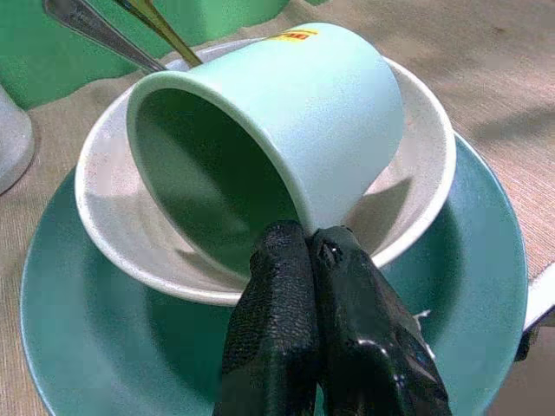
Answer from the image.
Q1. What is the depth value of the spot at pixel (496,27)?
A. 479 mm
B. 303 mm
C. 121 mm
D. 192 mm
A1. B. 303 mm

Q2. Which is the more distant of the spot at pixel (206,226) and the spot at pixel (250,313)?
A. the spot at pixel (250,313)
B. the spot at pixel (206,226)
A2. B. the spot at pixel (206,226)

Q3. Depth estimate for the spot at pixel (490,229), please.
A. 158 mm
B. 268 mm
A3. A. 158 mm

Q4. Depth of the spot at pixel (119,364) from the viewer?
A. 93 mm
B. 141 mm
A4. B. 141 mm

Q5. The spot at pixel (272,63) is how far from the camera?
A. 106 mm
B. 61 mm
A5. A. 106 mm

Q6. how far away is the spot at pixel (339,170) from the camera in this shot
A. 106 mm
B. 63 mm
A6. A. 106 mm

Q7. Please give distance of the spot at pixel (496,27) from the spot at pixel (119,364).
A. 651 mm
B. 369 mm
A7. B. 369 mm

